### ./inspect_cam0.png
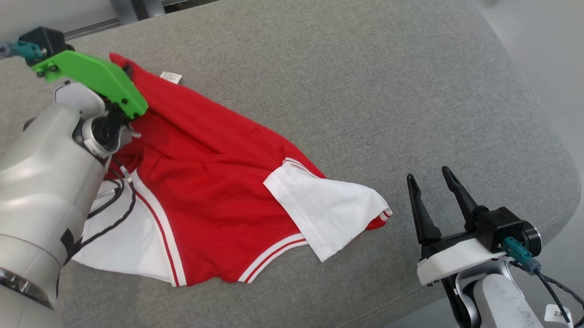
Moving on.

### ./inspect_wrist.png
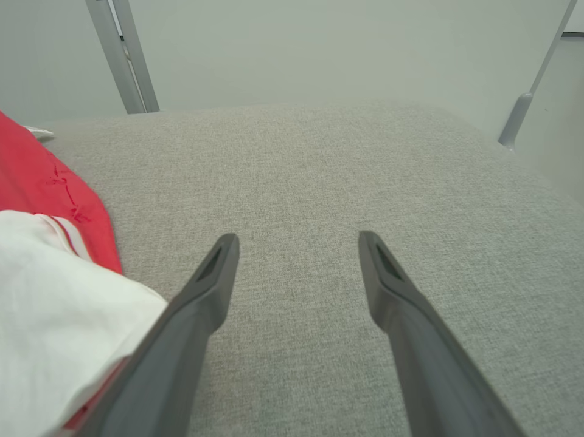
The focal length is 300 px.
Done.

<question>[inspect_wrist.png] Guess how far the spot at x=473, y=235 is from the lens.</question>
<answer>roughly 21.5 centimeters</answer>
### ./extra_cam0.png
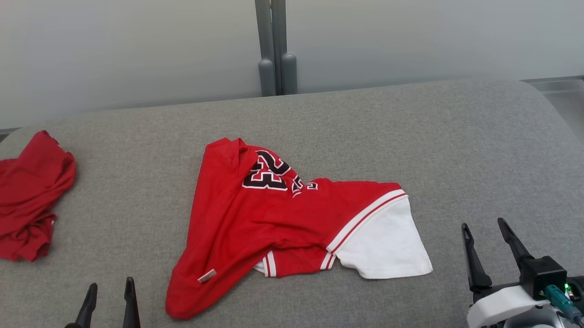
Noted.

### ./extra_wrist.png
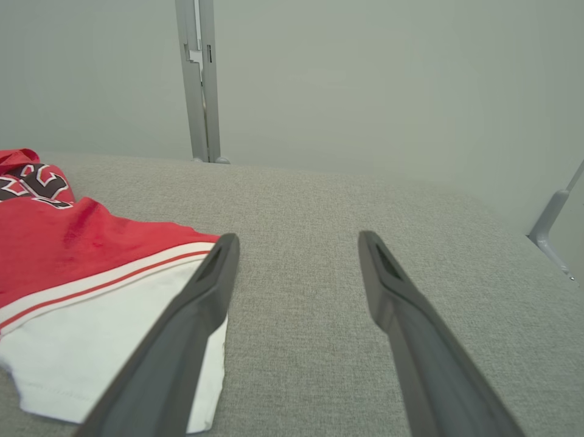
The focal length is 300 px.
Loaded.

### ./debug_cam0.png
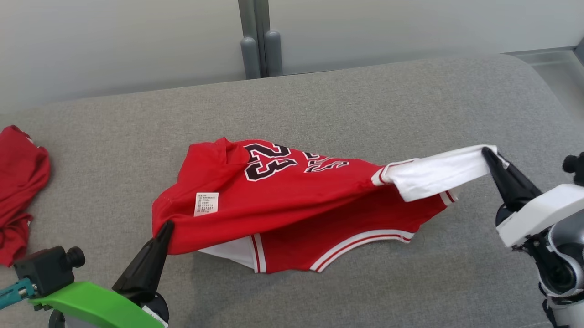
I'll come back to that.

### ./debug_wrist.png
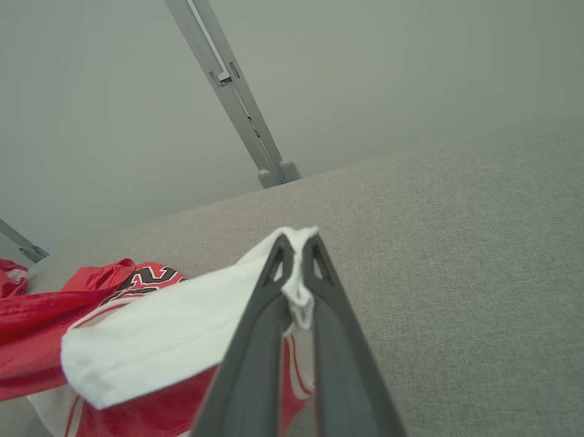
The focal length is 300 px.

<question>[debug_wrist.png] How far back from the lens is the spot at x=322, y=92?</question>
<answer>roughly 66.5 centimeters</answer>
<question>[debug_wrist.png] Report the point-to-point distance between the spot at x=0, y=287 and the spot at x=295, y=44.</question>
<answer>roughly 70.3 centimeters</answer>
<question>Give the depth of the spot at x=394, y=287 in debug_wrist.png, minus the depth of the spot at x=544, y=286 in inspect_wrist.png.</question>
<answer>8.0 centimeters</answer>
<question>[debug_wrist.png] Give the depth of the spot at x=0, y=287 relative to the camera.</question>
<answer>roughly 48.4 centimeters</answer>
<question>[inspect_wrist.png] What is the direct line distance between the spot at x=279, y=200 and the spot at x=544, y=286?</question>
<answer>roughly 18.5 centimeters</answer>
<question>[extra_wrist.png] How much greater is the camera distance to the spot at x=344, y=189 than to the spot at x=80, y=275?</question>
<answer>roughly 20.4 centimeters</answer>
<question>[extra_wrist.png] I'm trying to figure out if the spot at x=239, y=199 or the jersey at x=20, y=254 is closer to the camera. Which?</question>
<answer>the jersey at x=20, y=254</answer>
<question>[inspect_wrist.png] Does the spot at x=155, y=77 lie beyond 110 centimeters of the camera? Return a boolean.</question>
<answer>false</answer>
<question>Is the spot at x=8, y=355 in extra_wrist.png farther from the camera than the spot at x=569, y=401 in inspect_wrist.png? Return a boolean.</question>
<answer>true</answer>
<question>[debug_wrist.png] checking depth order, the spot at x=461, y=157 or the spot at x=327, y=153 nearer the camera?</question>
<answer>the spot at x=461, y=157</answer>
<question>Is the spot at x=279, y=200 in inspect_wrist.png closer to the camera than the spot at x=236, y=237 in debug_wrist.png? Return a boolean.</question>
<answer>true</answer>
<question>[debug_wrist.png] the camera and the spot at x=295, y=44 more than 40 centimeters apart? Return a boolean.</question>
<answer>true</answer>
